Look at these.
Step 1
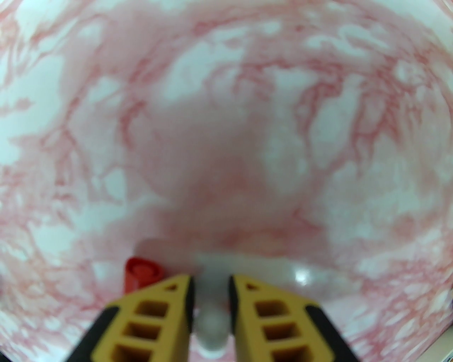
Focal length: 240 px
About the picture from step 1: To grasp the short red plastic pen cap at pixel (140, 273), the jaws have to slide left.
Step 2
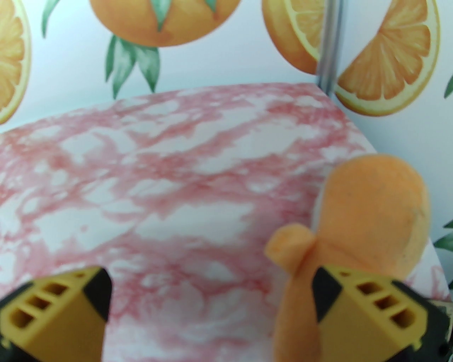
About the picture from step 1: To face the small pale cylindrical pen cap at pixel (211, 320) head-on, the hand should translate 2 millimetres to the left and 23 millimetres down.
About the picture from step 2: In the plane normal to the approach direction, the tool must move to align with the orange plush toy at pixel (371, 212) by 99 millimetres to the right and 5 millimetres up.
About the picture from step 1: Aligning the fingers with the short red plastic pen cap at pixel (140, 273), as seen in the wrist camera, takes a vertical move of 6 millimetres up.
